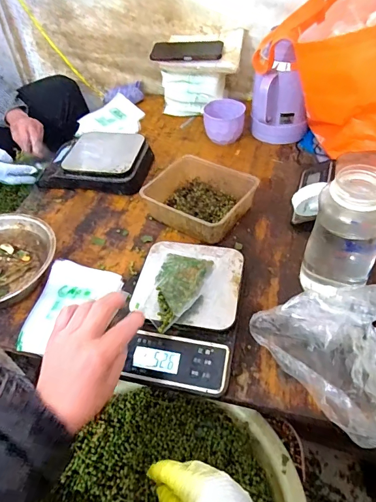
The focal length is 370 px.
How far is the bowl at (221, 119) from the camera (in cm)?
84.6
